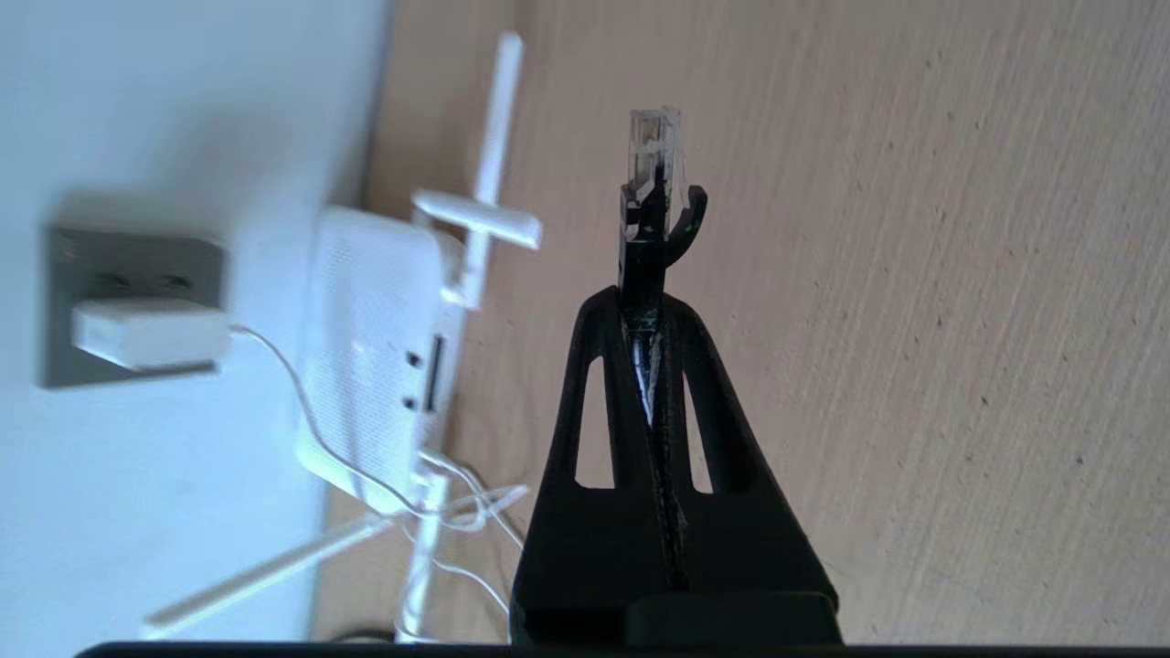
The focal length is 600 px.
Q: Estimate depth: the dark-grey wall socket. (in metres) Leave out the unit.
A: 0.323
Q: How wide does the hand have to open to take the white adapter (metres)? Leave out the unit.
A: 0.039
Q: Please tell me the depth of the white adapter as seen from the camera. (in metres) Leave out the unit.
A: 0.306
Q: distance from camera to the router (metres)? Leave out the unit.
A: 0.406
